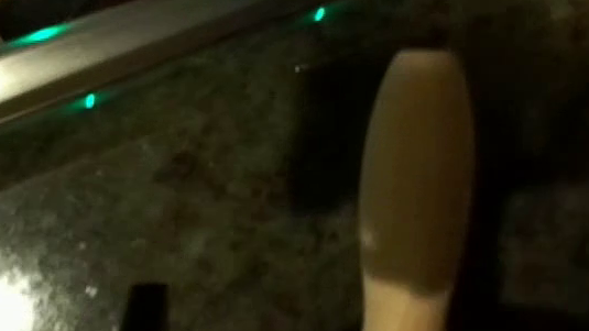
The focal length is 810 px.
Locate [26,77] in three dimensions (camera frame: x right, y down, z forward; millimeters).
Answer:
(-85, -28, 253)

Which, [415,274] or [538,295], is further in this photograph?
[538,295]

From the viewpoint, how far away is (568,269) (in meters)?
0.208

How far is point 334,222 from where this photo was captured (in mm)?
209

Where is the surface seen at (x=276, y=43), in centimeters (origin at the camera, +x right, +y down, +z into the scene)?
(-0.5, -3.0, 20.7)

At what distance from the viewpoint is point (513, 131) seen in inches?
8.04

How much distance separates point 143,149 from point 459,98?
0.080m

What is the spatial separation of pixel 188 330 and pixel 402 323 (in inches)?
2.58

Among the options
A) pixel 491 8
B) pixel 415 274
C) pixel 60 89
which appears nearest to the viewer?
pixel 415 274

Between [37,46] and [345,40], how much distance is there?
0.108 meters

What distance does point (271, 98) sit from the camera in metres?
0.205

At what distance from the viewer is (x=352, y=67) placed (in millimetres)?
204

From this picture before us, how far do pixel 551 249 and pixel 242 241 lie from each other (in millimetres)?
78

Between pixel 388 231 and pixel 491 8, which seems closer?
pixel 388 231

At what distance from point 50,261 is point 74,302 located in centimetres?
1.3

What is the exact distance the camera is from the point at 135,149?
8.18 inches

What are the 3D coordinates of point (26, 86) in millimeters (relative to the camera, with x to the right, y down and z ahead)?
(-85, -25, 253)

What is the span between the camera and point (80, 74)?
0.251 metres

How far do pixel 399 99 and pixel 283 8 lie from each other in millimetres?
60

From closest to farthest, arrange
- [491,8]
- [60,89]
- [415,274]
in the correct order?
1. [415,274]
2. [491,8]
3. [60,89]

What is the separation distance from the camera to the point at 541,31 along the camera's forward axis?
201 millimetres

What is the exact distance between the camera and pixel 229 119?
20.6 centimetres
